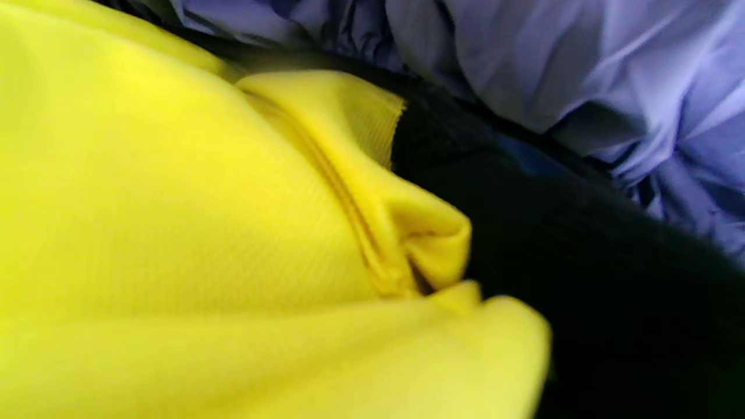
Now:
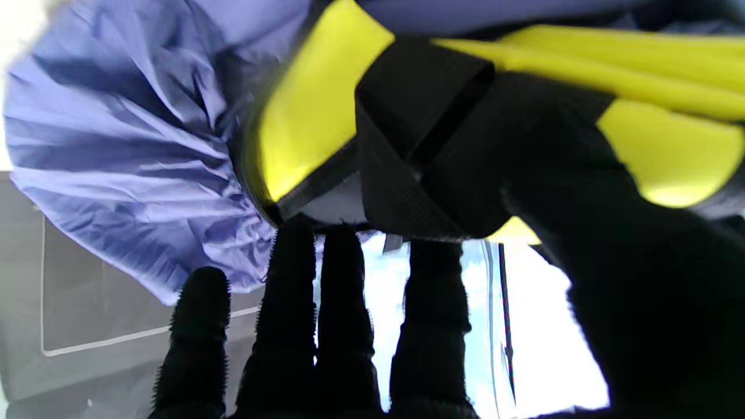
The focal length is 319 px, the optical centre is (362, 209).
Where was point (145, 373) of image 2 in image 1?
out of view
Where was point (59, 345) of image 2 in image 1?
out of view
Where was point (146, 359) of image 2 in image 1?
out of view
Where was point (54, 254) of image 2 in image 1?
out of view
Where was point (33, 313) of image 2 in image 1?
out of view
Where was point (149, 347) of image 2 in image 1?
out of view
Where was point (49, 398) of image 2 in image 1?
out of view
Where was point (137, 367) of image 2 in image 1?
out of view
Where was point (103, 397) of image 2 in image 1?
out of view
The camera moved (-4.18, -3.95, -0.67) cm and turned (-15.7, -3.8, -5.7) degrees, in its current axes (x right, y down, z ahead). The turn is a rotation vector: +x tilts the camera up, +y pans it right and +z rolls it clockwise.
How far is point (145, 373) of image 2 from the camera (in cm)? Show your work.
Match in image 1: out of view, so can't triangulate
Estimated depth ≈ 42.6 cm
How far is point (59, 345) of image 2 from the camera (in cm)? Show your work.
Match in image 1: out of view, so can't triangulate
Estimated depth ≈ 38.7 cm
